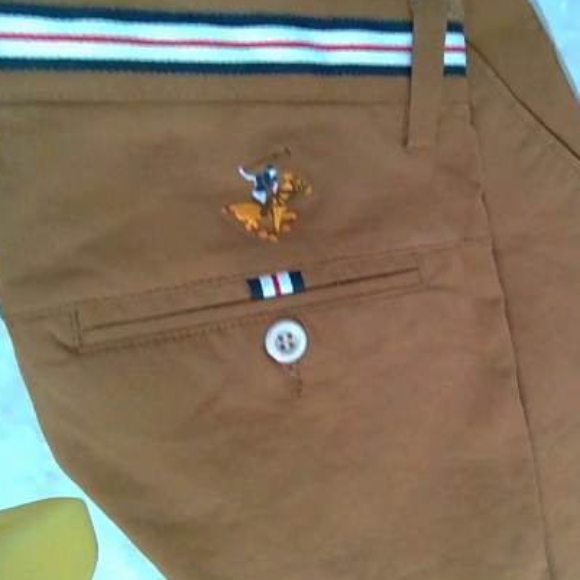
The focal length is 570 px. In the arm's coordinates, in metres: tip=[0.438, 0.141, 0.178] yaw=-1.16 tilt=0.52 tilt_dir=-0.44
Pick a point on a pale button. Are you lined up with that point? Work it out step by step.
Pale button: at (285, 340)
Where the gripper would land: (251, 386)
Error right in the image ≈ 0.012 m
Error up in the image ≈ 0.015 m
Image right, in the arm's axes = (cos(yaw), sin(yaw)) = (cos(-1.16), sin(-1.16)) = (0.399, -0.917)
Image up, in the arm's axes = (-sin(yaw), cos(yaw)) = (0.917, 0.399)
Move = error right · image right + error up · image up = 0.012 · (0.399, -0.917) + 0.015 · (0.917, 0.399) = (0.019, -0.005) m
Goal = tip + move = (0.438, 0.141) + (0.019, -0.005) = (0.457, 0.136) m
Distance to move = √(0.019² + (-0.005)²) = 0.01965 m
Lined up (within 0.02 m)? 0.01965 < 0.02, so yes
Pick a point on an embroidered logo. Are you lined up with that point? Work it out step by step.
Embroidered logo: at (265, 216)
Where the gripper would land: (251, 386)
Error right in the image ≈ 0.008 m
Error up in the image ≈ 0.058 m
Image right, in the arm's axes = (cos(yaw), sin(yaw)) = (cos(-1.16), sin(-1.16)) = (0.399, -0.917)
Image up, in the arm's axes = (-sin(yaw), cos(yaw)) = (0.917, 0.399)
Move = error right · image right + error up · image up = 0.008 · (0.399, -0.917) + 0.058 · (0.917, 0.399) = (0.056, 0.016) m
Goal = tip + move = (0.438, 0.141) + (0.056, 0.016) = (0.494, 0.157) m
Distance to move = √(0.056² + 0.016²) = 0.058 m
Lined up (within 0.02 m)? 0.058 ≥ 0.02, so no
